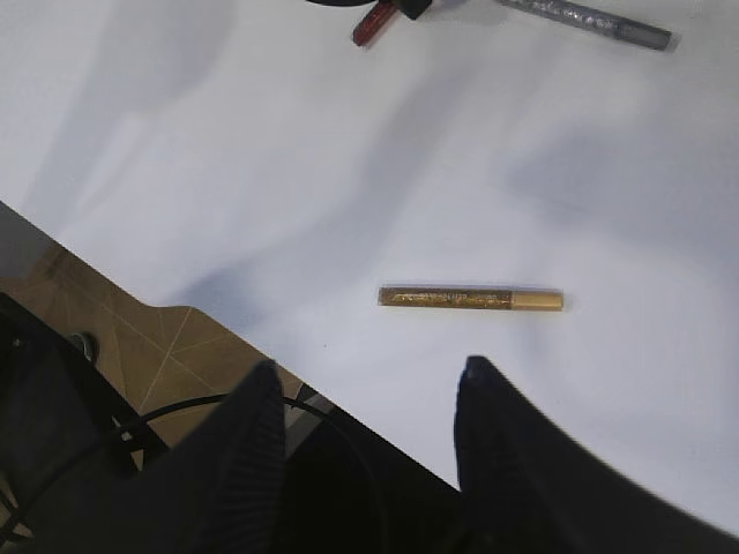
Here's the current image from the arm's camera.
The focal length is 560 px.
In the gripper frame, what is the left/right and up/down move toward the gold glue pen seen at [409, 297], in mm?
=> right 36, down 127
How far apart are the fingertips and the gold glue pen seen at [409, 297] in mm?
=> 294
